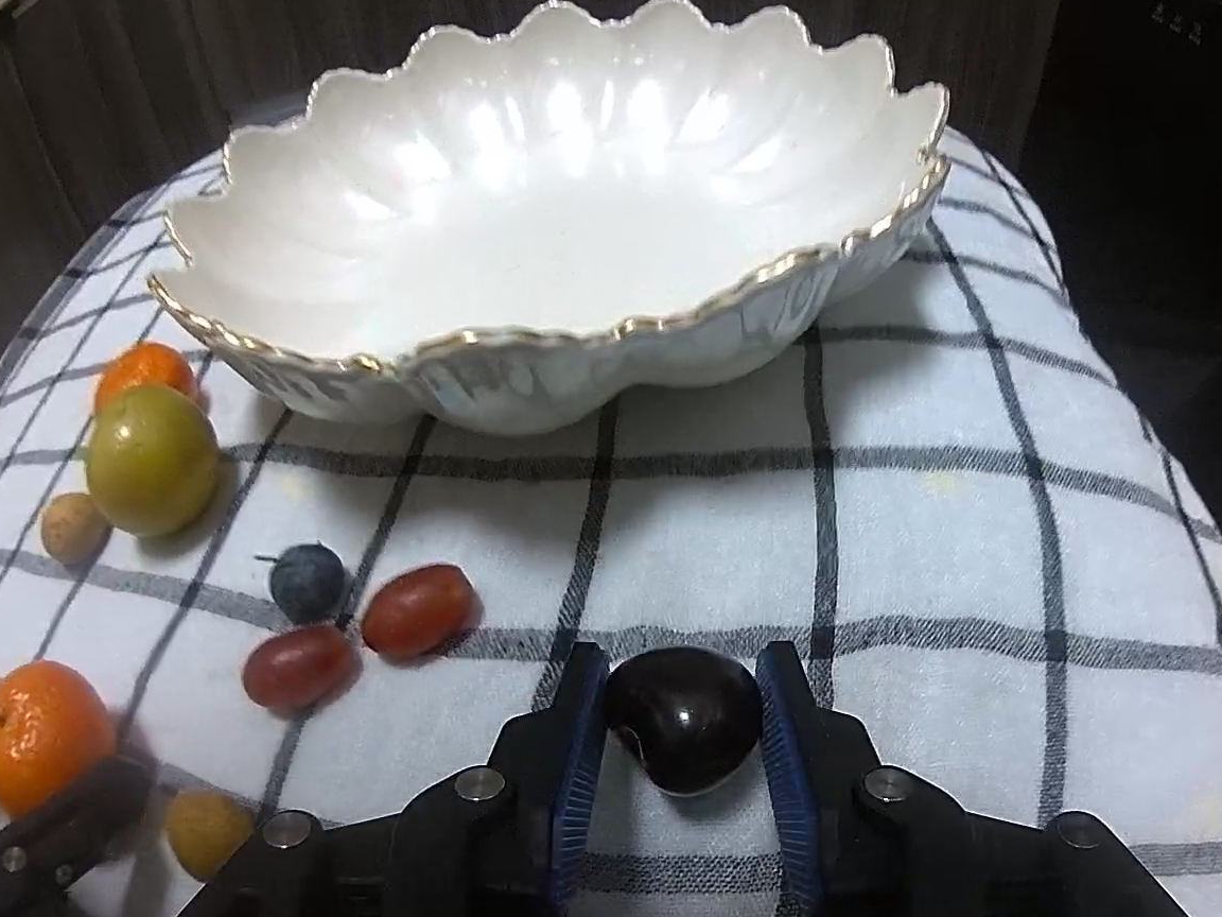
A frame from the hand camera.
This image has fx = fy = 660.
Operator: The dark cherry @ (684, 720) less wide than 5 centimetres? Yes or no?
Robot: Yes.
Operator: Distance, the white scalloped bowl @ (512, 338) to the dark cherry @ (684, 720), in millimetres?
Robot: Best guess: 73 millimetres.
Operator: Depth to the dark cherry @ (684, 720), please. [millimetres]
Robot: I'd estimate 108 millimetres.
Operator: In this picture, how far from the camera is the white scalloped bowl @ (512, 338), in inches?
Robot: Depth: 4.4 inches.
